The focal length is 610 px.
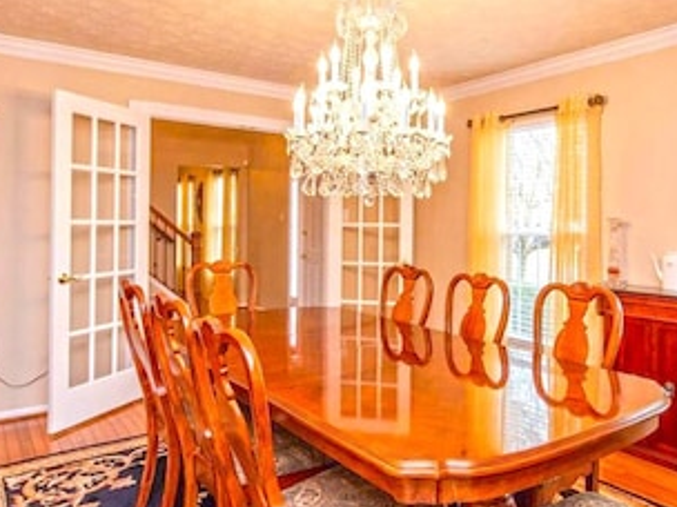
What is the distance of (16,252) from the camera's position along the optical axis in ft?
14.0

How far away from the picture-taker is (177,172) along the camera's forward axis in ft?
25.6

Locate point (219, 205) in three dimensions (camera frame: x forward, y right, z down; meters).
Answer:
(8.67, -1.55, -0.67)

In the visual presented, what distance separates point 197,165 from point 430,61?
3970 mm

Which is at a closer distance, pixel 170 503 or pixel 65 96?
pixel 170 503

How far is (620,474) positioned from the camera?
3.00 m

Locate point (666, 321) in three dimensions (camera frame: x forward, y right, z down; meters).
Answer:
(2.97, 1.72, 0.36)

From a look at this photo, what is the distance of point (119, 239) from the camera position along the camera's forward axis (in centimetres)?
439

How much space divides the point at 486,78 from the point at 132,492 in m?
3.56

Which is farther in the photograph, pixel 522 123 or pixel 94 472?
pixel 522 123

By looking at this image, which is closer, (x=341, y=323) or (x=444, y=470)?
(x=444, y=470)

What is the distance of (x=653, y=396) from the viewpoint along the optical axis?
5.91 feet

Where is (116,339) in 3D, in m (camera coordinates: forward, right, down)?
(4.48, -1.46, 0.57)

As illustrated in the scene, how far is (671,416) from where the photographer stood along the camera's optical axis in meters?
2.98

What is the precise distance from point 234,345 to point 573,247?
2.92 metres

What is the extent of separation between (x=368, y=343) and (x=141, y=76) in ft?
9.36

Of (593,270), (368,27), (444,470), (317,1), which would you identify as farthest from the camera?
(593,270)

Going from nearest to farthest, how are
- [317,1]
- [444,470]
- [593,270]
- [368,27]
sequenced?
[444,470] < [368,27] < [317,1] < [593,270]

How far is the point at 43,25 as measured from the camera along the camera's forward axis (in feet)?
12.3

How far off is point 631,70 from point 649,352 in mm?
1719

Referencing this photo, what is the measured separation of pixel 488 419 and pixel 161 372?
135 centimetres

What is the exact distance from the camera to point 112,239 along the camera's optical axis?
4.34 m

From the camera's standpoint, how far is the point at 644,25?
319 centimetres
